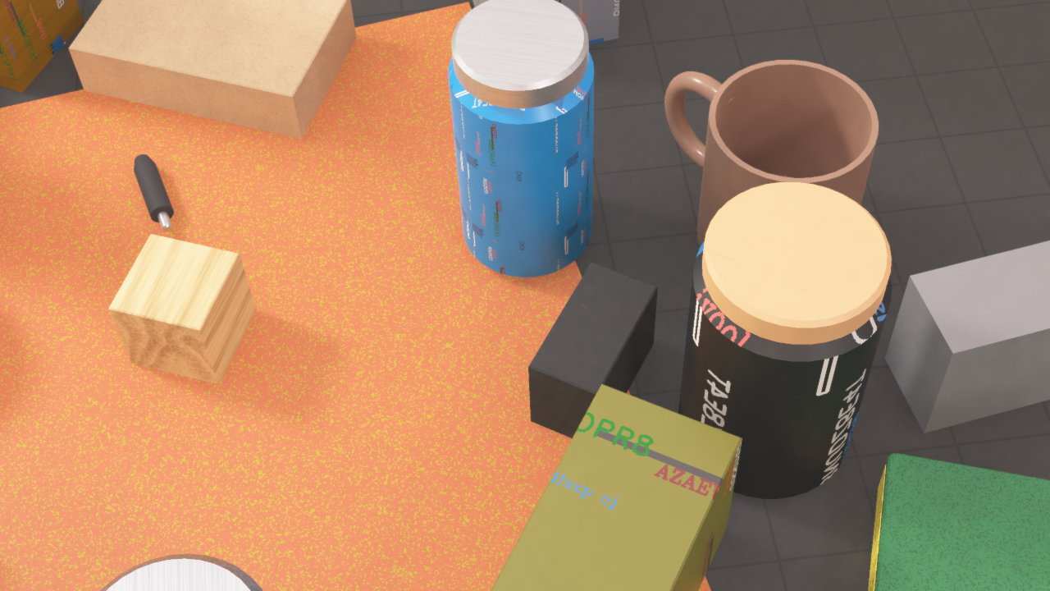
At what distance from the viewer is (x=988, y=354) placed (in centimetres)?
63.9

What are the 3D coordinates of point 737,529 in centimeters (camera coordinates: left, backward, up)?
(-9.5, -65.6, -10.4)

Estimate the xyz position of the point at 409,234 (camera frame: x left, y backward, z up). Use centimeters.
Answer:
(5.9, -76.0, 3.1)

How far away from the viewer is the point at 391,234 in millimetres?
760

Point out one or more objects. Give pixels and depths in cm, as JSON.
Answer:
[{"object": "cube", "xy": [184, 308], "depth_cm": 67.8}, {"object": "box", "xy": [591, 347], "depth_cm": 65.7}]

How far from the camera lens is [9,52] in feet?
2.65

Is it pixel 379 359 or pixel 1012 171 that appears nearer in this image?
pixel 379 359

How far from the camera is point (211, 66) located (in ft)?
2.59

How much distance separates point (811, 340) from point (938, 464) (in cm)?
11.7

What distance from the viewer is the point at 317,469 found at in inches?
26.71

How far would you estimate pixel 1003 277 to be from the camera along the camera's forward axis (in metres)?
0.65

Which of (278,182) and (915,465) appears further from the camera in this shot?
(278,182)

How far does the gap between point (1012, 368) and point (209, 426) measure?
0.37 meters

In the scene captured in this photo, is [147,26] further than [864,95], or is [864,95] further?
[147,26]

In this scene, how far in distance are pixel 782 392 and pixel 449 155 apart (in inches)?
10.77

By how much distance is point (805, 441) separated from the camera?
24.37 inches

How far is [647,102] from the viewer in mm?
812

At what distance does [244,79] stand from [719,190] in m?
0.26
